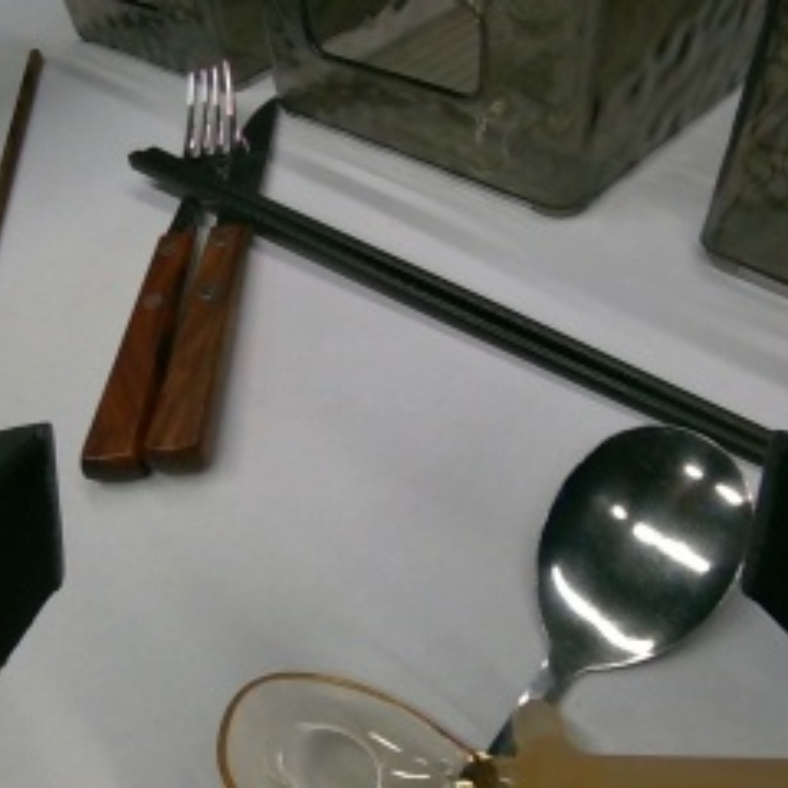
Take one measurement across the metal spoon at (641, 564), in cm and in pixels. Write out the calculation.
True span ≈ 4.7 cm
Endpoints: (629, 664), (659, 427)
Apparent span = √((659 - 629)² + (664 - 427)²) = 239 px
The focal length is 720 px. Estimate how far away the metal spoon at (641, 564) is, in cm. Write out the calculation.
Distance = focal length · true span / apparent span = 720 · 4.7 / 239 = 14.2 cm
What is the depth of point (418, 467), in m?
0.172
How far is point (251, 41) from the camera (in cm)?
32.1
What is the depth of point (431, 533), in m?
0.160
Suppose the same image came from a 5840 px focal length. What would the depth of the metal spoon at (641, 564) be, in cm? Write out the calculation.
Distance = focal length · true span / apparent span = 5840 · 4.7 / 239 = 114.8 cm
